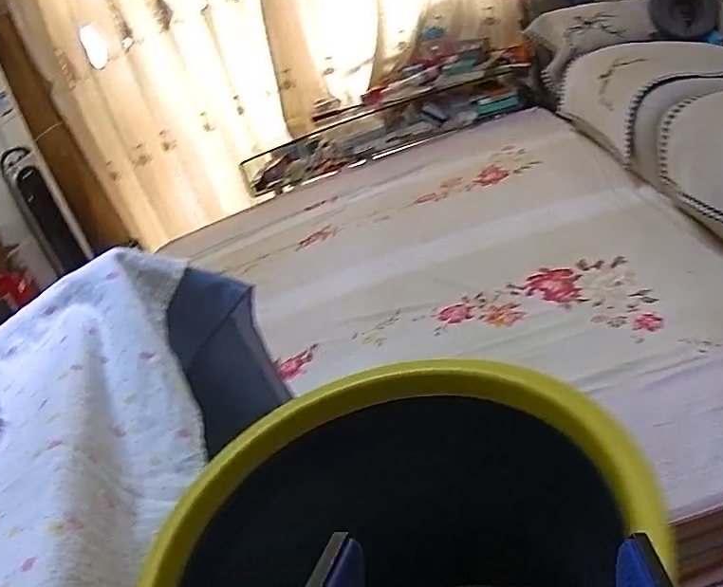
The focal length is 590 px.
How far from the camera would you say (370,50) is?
103.38 inches

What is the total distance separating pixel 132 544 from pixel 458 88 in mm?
2409

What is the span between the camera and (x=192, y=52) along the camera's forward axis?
8.431 feet

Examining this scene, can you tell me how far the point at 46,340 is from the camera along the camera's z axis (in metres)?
0.439

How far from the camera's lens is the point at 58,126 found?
2.611 m

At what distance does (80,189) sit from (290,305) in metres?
1.750

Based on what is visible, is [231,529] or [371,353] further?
[371,353]

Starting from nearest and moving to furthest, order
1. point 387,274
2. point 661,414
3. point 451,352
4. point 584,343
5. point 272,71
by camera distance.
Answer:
point 661,414 → point 584,343 → point 451,352 → point 387,274 → point 272,71

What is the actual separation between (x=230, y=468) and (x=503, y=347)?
83.2 cm

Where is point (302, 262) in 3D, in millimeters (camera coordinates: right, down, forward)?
(-182, -97, 1775)

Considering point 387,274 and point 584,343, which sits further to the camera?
point 387,274

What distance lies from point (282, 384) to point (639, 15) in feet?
5.970

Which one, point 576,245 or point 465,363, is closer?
point 465,363

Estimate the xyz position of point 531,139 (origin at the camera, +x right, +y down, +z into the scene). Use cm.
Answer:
(57.9, -56.4, 197.6)

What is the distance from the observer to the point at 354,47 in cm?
262.2

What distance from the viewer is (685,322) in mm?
909

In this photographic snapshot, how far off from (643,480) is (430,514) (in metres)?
0.155

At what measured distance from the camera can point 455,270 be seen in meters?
1.366

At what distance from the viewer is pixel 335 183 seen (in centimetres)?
235.0

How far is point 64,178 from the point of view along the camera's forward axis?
8.425ft

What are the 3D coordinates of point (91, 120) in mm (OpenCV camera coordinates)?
(-1402, -918, 2674)

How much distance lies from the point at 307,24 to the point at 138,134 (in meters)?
0.965

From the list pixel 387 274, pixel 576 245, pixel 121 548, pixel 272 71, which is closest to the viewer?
pixel 121 548
